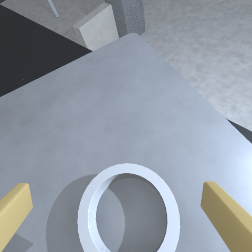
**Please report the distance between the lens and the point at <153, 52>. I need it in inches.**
11.5 inches

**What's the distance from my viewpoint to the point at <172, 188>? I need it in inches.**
7.1 inches

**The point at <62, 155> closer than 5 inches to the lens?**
no

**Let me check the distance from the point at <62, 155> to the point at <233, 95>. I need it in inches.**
50.7 inches

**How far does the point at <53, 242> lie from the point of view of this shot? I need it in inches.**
6.8 inches

